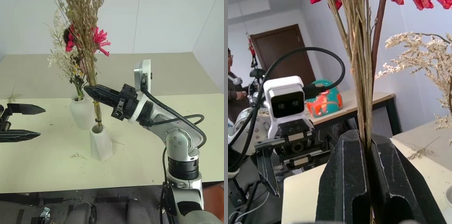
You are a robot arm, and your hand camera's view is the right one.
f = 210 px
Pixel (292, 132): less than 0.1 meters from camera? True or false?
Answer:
False
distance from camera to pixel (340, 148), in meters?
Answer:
Roughly 0.075 meters
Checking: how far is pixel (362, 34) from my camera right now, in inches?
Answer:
Roughly 3.1 inches
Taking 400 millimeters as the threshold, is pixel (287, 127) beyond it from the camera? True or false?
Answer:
False
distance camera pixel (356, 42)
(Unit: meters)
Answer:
Roughly 0.079 meters
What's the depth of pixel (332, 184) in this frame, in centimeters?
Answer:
Roughly 6.3 centimeters
